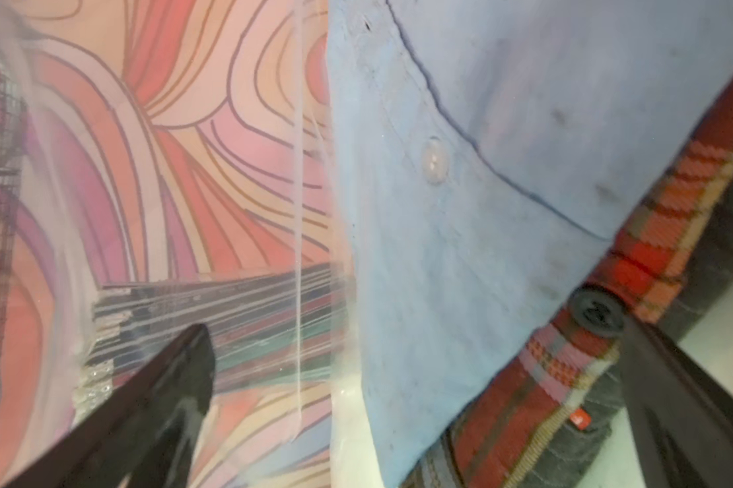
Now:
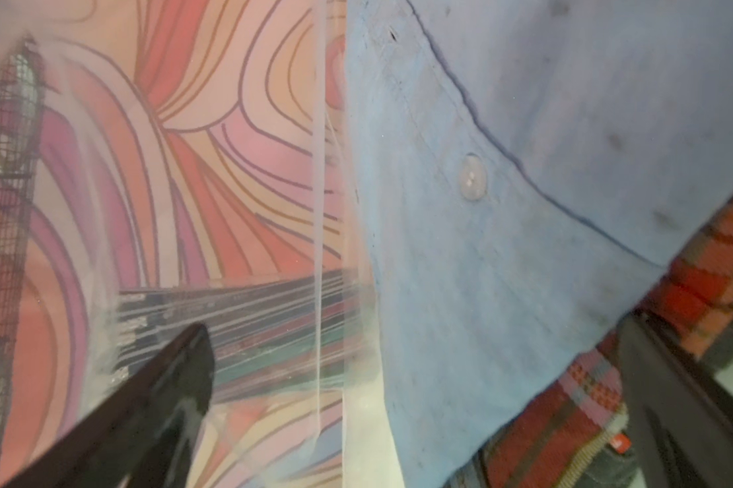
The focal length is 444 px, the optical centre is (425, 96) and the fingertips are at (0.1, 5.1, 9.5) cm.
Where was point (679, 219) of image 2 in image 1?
[619, 192]
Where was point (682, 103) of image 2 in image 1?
[618, 77]
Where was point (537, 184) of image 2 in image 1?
[492, 164]
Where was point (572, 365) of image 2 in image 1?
[530, 342]
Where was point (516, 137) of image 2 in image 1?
[473, 119]
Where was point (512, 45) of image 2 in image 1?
[469, 28]
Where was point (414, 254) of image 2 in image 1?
[384, 239]
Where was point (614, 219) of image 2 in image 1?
[561, 194]
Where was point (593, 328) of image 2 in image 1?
[546, 303]
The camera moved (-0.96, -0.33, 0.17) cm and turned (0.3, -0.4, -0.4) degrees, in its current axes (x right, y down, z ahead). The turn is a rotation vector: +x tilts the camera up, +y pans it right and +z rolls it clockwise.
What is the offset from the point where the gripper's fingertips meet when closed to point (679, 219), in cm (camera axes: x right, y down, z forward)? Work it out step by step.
Match in image 1: (619, 192)
Lens distortion: small
With the camera's turn undone = (619, 192) rotated by (-0.3, 0.4, 0.4) degrees = (622, 196)
Shift in x = 622 - 679 = -57 px
Pixels from centre = 622 - 425 = 197 px
Depth = (focal length * move right - pixels from centre * move ahead) / shift = (444 * (-0.96) - 197 * 0.17) / (-57) = (-426.24 - 33.49) / (-57) = -459.73 / (-57) = 8.1 cm
Right of the camera = (x - centre x) * depth / focal length = (679 - 425) * 8.1 / 444 = 4.6 cm
Down from the camera = (y - centre y) * depth / focal length = (219 - 96) * 8.1 / 444 = 2.2 cm
From the fingertips = (right, down, depth) - fingertips = (4.6, 2.2, 8.1) - (0.1, 5.1, 9.5) = (4.5, -2.9, -1.4) cm
Is that point where the fingertips would close? no
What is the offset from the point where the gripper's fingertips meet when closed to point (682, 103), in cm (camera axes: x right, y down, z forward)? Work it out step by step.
Match in image 1: (618, 77)
Lens distortion: small
With the camera's turn undone = (618, 77) rotated by (-0.3, 0.4, 0.4) degrees = (622, 81)
Shift in x = 622 - 682 = -60 px
Pixels from centre = 622 - 425 = 197 px
Depth = (focal length * move right - pixels from centre * move ahead) / shift = (444 * (-0.96) - 197 * 0.17) / (-60) = (-426.24 - 33.49) / (-60) = -459.73 / (-60) = 7.7 cm
Right of the camera = (x - centre x) * depth / focal length = (682 - 425) * 7.7 / 444 = 4.5 cm
Down from the camera = (y - centre y) * depth / focal length = (103 - 96) * 7.7 / 444 = 0.1 cm
From the fingertips = (right, down, depth) - fingertips = (4.5, 0.1, 7.7) - (0.1, 5.1, 9.5) = (4.4, -5.0, -1.8) cm
Is that point where the fingertips would close? no
